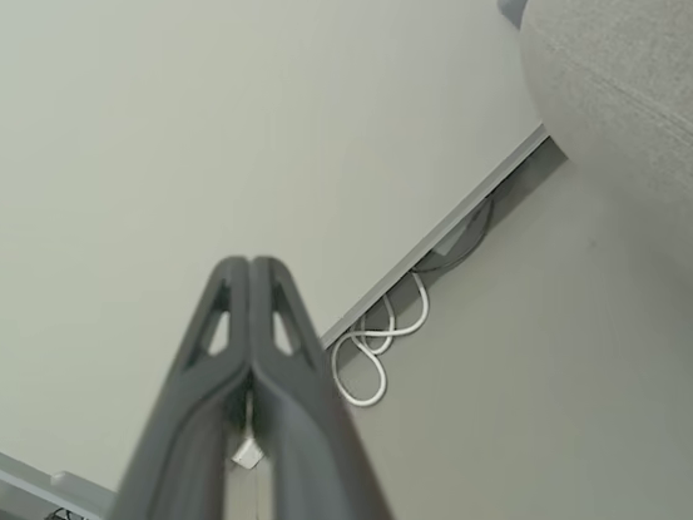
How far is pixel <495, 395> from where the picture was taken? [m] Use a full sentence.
The depth of pixel <495, 395> is 0.740 m.

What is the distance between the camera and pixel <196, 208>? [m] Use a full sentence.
The depth of pixel <196, 208> is 0.767 m.

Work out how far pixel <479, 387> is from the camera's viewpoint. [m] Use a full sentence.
Seen from the camera, pixel <479, 387> lies at a depth of 0.762 m.

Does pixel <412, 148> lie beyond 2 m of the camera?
no

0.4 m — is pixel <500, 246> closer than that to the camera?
no

